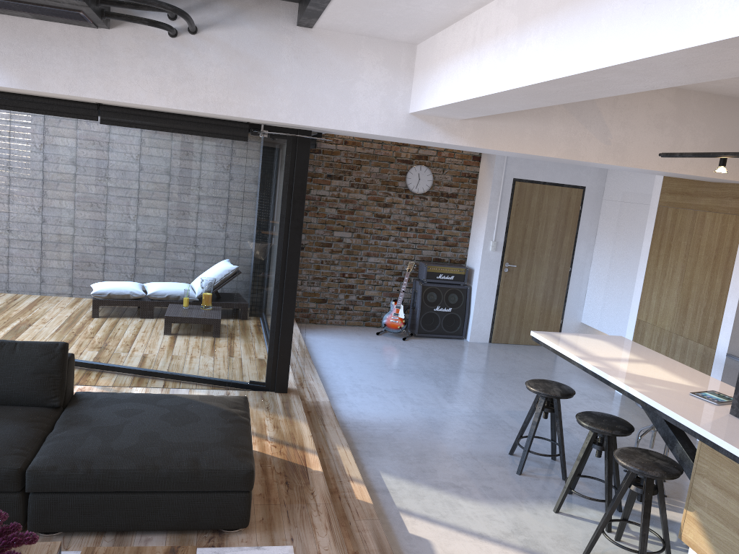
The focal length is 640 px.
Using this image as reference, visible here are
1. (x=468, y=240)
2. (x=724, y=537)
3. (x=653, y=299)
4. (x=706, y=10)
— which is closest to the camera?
(x=706, y=10)

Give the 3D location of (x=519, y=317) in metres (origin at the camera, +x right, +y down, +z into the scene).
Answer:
(1.95, 0.39, 8.32)

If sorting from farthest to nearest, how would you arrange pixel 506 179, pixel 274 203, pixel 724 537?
pixel 506 179 → pixel 274 203 → pixel 724 537

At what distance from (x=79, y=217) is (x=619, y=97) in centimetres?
420

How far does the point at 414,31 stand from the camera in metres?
3.89

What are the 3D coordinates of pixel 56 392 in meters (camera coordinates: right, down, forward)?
(-1.70, 0.57, 3.47)

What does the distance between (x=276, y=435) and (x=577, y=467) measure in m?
1.96

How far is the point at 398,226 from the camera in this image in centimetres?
823

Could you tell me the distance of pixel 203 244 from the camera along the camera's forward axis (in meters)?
4.97

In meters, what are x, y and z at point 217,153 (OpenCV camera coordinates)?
(-1.15, -1.01, 4.84)

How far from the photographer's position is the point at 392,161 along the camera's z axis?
8046 millimetres

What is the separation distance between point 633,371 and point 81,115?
13.4 ft

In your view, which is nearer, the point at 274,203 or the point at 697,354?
the point at 274,203

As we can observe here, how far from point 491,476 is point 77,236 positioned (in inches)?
143

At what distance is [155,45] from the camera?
3.95 m

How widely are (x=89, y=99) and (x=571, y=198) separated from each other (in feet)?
19.5

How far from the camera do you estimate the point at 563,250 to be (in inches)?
326

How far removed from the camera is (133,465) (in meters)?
2.96

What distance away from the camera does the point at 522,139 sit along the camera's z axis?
180 inches

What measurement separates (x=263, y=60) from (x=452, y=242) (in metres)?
4.75

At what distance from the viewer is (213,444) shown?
320cm

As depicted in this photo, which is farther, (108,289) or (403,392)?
(403,392)

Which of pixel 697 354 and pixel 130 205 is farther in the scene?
pixel 697 354
